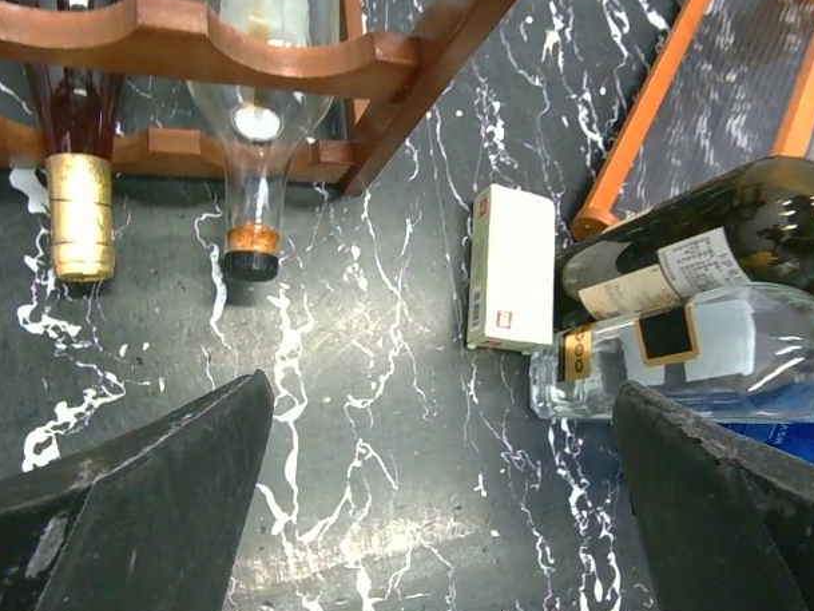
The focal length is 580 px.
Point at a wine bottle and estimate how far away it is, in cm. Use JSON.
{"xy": [746, 353], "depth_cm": 27.4}
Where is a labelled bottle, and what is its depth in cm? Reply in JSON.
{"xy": [762, 226], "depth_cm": 28.6}
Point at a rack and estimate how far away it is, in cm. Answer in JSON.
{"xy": [388, 70], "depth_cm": 26.5}
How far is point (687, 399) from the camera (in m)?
0.305
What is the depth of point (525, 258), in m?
0.412
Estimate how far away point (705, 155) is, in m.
0.558
